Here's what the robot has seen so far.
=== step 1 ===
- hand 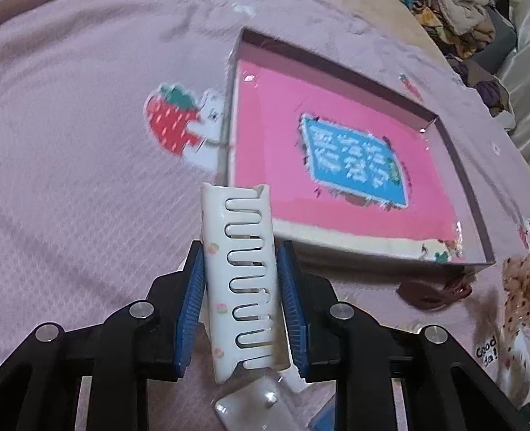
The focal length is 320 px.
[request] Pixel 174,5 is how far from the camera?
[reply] roughly 289mm
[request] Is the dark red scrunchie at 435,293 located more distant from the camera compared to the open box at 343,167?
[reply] no
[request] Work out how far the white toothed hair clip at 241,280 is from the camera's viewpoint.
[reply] roughly 104mm
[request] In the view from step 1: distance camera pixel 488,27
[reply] roughly 1280mm
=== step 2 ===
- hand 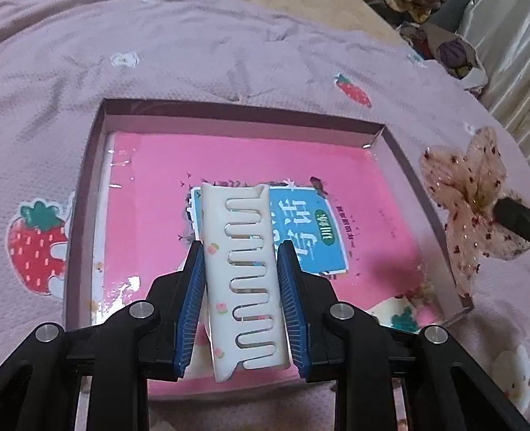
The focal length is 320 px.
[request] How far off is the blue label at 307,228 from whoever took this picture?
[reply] roughly 262mm
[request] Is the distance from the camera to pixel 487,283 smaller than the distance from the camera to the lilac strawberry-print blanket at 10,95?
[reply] no
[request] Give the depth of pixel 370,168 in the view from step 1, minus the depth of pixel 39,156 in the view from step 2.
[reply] 93mm
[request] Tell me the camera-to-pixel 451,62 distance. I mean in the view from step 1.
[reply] roughly 1387mm
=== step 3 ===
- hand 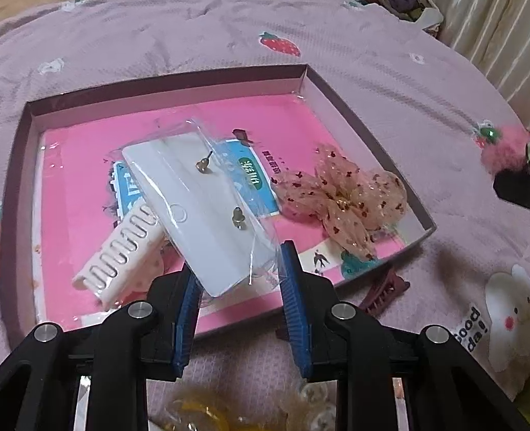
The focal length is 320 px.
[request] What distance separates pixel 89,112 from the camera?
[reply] roughly 254mm
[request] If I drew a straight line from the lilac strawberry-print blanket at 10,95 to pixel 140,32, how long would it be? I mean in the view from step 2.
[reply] roughly 194mm
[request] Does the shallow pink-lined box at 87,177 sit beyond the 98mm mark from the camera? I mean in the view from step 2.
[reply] yes
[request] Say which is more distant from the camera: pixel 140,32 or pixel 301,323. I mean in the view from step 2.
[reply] pixel 140,32
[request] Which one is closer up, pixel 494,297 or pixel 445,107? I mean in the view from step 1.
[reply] pixel 494,297
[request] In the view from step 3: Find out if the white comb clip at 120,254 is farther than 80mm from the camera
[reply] yes
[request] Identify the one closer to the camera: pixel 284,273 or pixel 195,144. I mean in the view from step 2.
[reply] pixel 284,273
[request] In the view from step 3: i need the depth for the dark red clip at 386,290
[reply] roughly 209mm
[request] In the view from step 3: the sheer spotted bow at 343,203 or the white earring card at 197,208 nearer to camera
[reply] the white earring card
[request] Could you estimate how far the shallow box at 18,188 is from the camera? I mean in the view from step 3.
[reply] roughly 185mm
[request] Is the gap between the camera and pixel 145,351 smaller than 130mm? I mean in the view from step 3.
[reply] yes
